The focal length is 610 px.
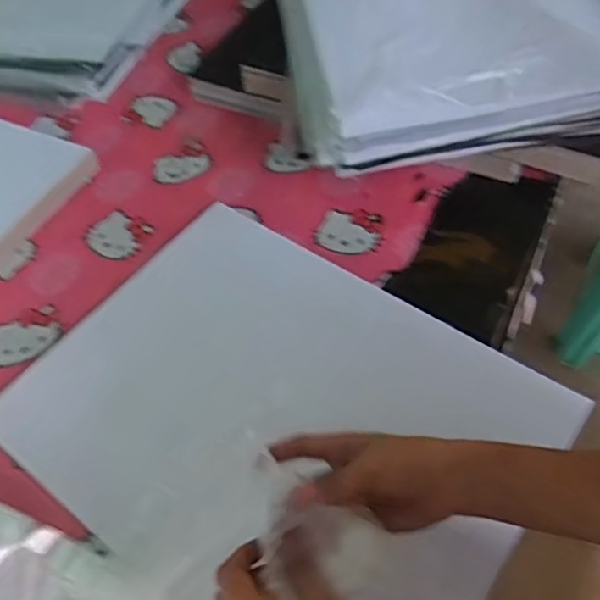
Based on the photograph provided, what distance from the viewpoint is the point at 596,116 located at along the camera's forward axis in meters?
0.735

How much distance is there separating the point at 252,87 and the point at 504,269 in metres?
0.467

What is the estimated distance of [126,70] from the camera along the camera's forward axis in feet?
3.400

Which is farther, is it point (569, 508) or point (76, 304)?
point (76, 304)

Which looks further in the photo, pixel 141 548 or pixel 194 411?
pixel 194 411

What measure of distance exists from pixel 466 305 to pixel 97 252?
1.562 ft

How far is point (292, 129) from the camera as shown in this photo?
2.514 feet

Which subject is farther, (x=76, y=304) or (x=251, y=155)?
(x=251, y=155)

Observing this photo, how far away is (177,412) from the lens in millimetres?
634

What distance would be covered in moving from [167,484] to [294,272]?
0.924 feet

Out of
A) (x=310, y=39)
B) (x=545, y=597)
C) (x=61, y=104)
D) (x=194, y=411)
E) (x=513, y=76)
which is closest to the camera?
(x=194, y=411)

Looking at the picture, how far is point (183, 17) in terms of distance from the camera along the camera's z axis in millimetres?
1155

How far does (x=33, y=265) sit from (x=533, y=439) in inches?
25.60

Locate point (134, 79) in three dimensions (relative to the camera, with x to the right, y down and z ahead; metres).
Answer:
(-0.274, -0.367, 1.026)

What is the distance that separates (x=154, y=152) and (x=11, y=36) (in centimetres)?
46.3

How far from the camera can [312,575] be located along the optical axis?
0.429 metres

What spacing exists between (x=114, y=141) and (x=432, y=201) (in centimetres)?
49.1

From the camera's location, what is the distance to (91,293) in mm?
776

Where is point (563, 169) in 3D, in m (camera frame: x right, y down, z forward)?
(0.331, -0.165, 0.753)

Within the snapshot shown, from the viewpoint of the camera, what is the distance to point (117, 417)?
641 millimetres

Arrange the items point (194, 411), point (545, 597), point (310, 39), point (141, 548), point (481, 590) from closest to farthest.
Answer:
1. point (481, 590)
2. point (141, 548)
3. point (194, 411)
4. point (310, 39)
5. point (545, 597)

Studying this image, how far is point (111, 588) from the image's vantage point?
55.0cm

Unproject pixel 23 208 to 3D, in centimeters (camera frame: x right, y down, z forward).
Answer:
(-38.0, -12.5, 85.4)
